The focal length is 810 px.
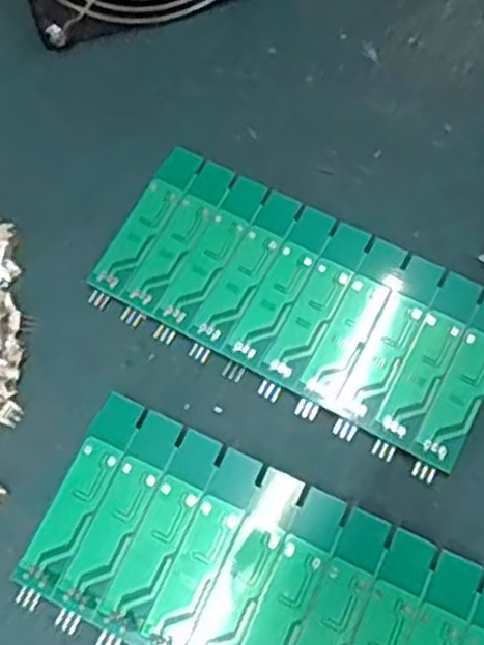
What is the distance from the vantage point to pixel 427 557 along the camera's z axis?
0.25 meters

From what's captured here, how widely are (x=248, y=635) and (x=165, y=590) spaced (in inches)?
1.07

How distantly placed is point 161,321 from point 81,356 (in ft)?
0.10

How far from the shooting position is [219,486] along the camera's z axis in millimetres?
256

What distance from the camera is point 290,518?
252 mm

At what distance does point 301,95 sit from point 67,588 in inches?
8.14

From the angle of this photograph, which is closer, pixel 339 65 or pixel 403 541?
pixel 403 541

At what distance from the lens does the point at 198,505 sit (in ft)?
0.83

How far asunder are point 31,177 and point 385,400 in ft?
0.53

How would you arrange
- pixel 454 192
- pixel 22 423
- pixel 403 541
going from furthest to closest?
pixel 454 192 > pixel 22 423 > pixel 403 541

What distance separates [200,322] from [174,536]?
7.3 centimetres

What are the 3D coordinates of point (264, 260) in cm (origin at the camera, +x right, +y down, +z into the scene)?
(0.8, -2.3, 28.9)

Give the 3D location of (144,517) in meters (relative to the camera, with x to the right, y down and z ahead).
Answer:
(-0.030, 0.059, 0.254)

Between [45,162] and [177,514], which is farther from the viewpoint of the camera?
[45,162]

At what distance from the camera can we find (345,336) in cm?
28.0

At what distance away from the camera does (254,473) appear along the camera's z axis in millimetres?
256

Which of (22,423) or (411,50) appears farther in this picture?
(411,50)

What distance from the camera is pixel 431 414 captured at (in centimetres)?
26.9

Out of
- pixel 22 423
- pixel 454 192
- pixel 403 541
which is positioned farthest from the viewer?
pixel 454 192

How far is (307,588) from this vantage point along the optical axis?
0.806 feet

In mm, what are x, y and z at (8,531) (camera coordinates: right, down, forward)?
(-74, 66, 263)

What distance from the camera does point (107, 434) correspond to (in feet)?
0.86

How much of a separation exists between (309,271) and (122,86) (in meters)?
0.12
